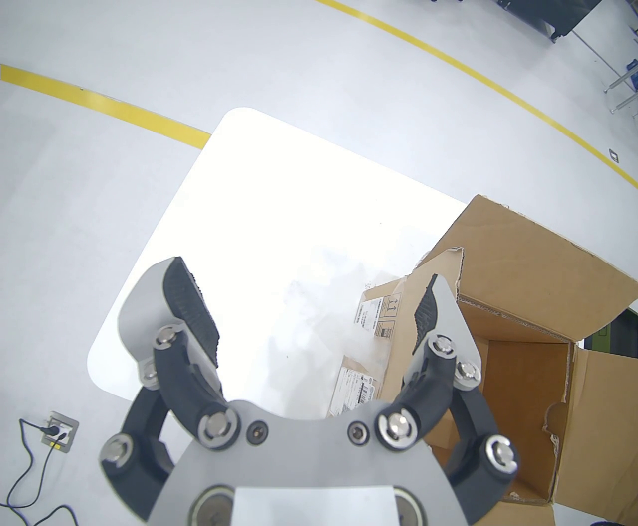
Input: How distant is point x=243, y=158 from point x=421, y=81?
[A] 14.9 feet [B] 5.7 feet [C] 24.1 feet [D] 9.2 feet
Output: B
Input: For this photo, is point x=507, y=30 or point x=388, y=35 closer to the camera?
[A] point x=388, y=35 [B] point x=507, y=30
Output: A
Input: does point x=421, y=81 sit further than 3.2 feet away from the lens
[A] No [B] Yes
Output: B
